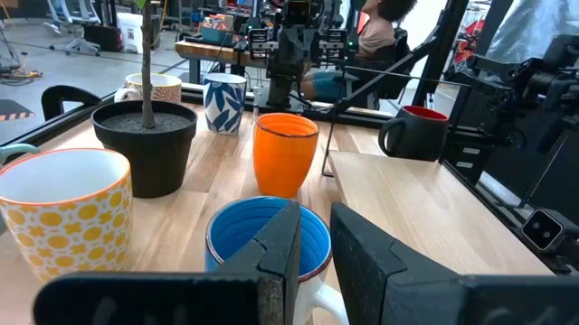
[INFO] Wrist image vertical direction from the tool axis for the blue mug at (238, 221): Down.
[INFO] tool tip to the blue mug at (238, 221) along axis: 0.11m.
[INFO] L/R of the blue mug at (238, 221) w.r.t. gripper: Left.
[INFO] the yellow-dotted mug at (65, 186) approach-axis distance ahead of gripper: 0.13m.
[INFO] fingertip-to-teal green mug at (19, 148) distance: 0.34m.
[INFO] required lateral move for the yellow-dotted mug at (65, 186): Left.
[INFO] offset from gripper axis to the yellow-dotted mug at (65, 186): 0.20m left, 0.04m down.
